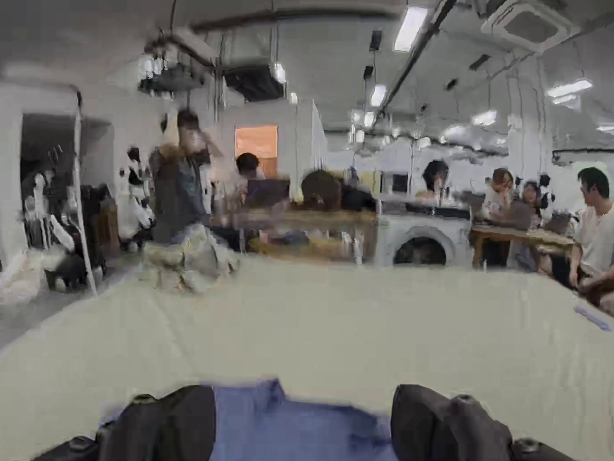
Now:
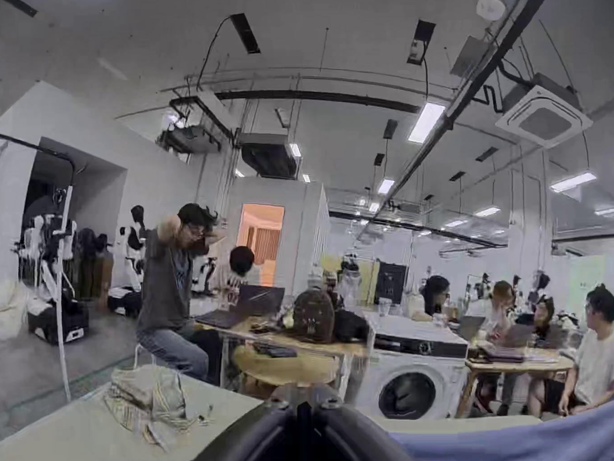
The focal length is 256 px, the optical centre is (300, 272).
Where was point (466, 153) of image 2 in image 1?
[458, 61]
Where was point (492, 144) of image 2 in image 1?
[483, 51]
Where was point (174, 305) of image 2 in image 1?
[187, 213]
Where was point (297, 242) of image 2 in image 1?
[295, 160]
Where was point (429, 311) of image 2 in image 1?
[431, 189]
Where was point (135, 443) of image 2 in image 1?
[170, 295]
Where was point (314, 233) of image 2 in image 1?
[311, 147]
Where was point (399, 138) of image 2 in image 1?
[386, 48]
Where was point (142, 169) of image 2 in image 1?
[128, 119]
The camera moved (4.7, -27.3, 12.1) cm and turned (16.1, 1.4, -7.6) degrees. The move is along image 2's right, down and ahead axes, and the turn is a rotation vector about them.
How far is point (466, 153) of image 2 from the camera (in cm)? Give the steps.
Match in image 1: (458, 61)
Lens distortion: too large to triangulate
Depth by eye ~ 609.4 cm
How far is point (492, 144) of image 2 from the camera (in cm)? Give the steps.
Match in image 1: (483, 51)
Lens distortion: too large to triangulate
Depth by eye ~ 515.7 cm
